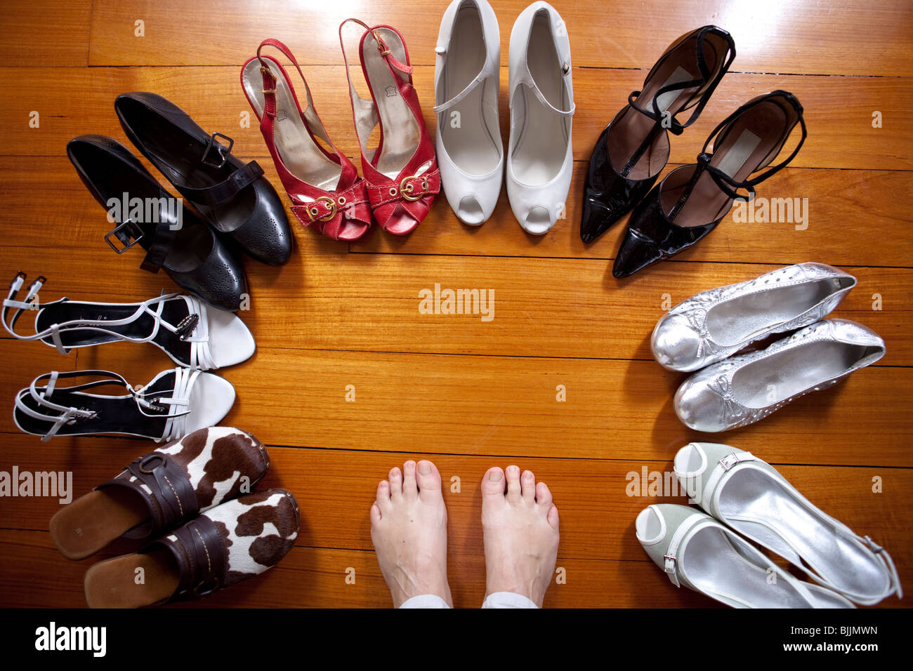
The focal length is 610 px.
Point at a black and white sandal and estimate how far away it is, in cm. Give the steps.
Position in the image: (124, 410)
Endpoints: (12, 410), (234, 400)
Span in pixels = √((234 − 12)² + (410 − 400)²) = 222 px
True span ≈ 23.1 cm
Depth = focal length × true span ÷ span in pixels = 610 × 23.1 ÷ 222 = 63.5 cm
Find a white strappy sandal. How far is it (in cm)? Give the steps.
Position in the image: (785, 521)
Endpoints: (679, 450), (902, 596)
Span in pixels = √((902 − 679)² + (596 − 450)²) = 267 px
True span ≈ 27.6 cm
Depth = focal length × true span ÷ span in pixels = 610 × 27.6 ÷ 267 = 63.1 cm
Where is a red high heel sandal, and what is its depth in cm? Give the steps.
Position in the image: (398, 131)
Endpoints: (374, 27), (409, 232)
Span in pixels = √((409 − 374)² + (232 − 27)²) = 208 px
True span ≈ 21.8 cm
Depth = focal length × true span ÷ span in pixels = 610 × 21.8 ÷ 208 = 63.9 cm
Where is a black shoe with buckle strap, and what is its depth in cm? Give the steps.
Position in the image: (156, 223)
Endpoints: (70, 140), (238, 305)
Span in pixels = √((238 − 70)² + (305 − 140)²) = 235 px
True span ≈ 23.7 cm
Depth = focal length × true span ÷ span in pixels = 610 × 23.7 ÷ 235 = 61.5 cm
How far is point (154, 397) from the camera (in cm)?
64.0
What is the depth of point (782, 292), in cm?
65.0
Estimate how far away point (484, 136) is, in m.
0.661
